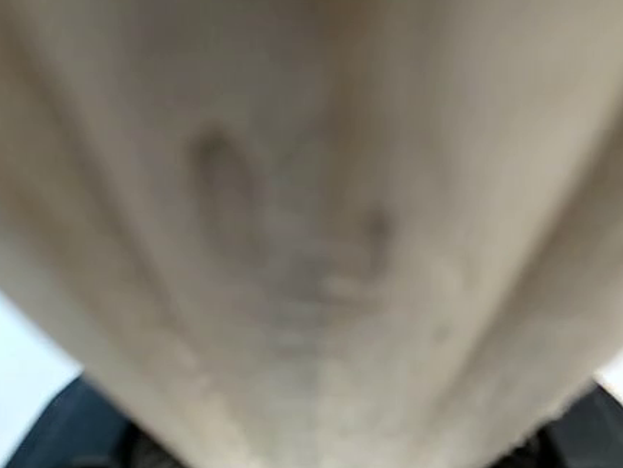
Which is closer: the point at x=327, y=425, the point at x=580, y=183? The point at x=580, y=183 is nearer the lens.
In this picture, how far from the camera is the point at x=351, y=422? Roughly 6.2cm from the viewpoint.
Estimate how far the point at x=161, y=393 lies from the point at x=465, y=160 in the physical scene. ~4.9cm
What's the camera depth reading for the point at x=465, y=160? The point at x=465, y=160 sits about 4.2cm away.
I'd like to know the distance between the point at x=13, y=75 and the point at x=351, y=422. Roughly 5.7cm.
